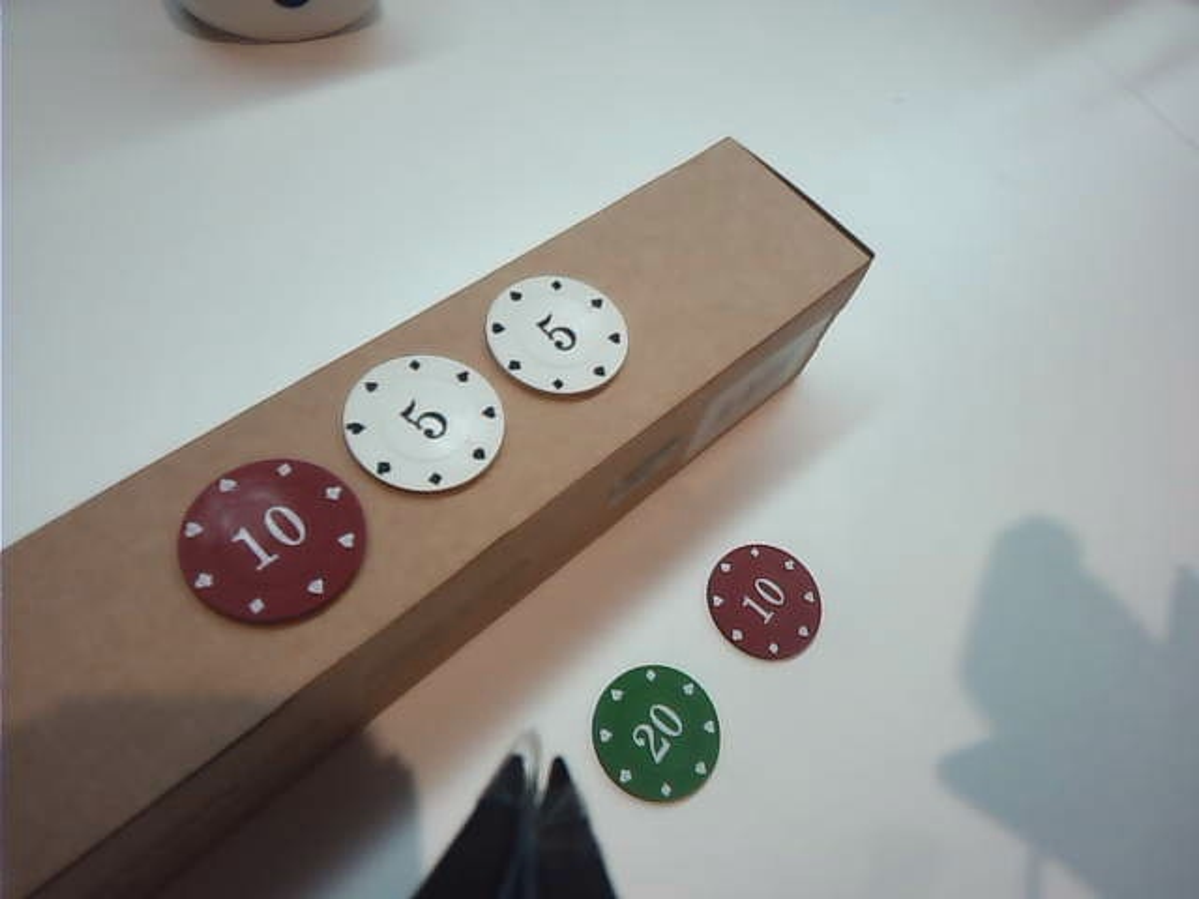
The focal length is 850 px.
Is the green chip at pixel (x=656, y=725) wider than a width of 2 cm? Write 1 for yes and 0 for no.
1
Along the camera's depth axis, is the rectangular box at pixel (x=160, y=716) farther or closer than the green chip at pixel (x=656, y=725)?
closer
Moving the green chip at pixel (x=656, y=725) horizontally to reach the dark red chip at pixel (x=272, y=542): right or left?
left
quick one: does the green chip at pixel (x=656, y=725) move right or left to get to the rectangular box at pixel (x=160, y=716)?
left
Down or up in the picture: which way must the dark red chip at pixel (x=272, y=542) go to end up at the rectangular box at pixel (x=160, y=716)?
down
